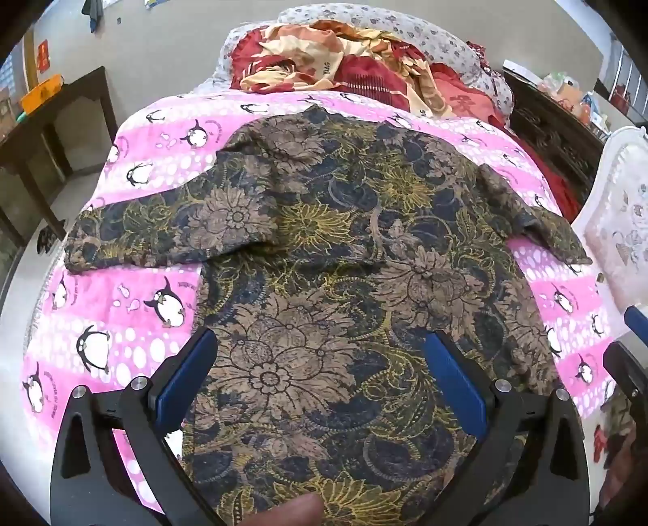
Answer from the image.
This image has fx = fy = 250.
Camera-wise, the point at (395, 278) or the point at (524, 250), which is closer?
point at (395, 278)
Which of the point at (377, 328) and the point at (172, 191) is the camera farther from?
point at (172, 191)
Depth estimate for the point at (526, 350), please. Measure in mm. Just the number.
206
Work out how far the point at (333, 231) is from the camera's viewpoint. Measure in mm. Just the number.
289
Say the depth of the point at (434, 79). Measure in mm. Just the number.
704
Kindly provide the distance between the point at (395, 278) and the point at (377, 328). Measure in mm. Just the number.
57
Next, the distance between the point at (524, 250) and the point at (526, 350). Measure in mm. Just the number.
199
